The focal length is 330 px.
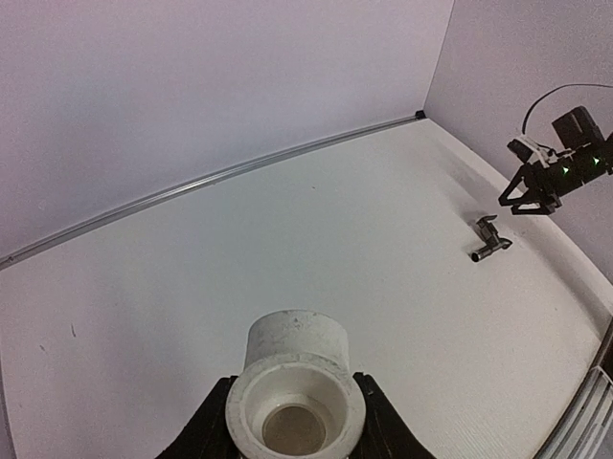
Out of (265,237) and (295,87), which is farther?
(295,87)

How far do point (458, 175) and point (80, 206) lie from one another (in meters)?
0.806

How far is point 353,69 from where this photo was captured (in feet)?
2.169

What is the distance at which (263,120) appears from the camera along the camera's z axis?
0.639 meters

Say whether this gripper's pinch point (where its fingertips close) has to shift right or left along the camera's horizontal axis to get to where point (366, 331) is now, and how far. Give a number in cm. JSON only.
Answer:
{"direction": "right", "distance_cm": 9.5}

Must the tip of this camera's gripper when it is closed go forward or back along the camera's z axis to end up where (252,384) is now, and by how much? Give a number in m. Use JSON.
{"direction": "back", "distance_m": 0.017}

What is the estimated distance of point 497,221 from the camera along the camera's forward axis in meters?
0.597

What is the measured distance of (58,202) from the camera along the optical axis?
0.493 m

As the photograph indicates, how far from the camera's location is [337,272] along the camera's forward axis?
0.499 m

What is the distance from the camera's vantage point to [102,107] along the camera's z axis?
440 millimetres

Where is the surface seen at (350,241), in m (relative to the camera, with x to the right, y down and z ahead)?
(0.086, 0.030, 0.541)

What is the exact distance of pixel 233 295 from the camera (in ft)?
1.512

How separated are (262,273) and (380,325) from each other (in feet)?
0.629

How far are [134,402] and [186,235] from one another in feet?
0.922

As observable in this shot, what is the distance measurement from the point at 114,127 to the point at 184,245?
0.236 metres

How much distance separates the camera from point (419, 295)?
47.7 cm

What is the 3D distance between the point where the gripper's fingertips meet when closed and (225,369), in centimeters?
33.8

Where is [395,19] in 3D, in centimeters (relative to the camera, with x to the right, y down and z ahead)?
(21.7, -45.8, 61.2)

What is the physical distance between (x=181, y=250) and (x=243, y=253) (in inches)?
4.10

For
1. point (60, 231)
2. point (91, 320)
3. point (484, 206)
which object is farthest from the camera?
point (484, 206)

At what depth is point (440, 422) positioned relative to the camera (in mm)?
347

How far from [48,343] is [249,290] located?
1.096 feet

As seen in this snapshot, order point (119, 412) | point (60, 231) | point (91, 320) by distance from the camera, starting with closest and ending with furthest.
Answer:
point (119, 412) → point (91, 320) → point (60, 231)

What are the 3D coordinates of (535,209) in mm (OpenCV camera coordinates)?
(447, -26, 503)

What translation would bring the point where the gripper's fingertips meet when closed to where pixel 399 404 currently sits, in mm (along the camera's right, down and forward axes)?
(131, 184, 272)

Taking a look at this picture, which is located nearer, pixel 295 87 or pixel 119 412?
pixel 119 412

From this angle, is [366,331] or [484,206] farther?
[484,206]
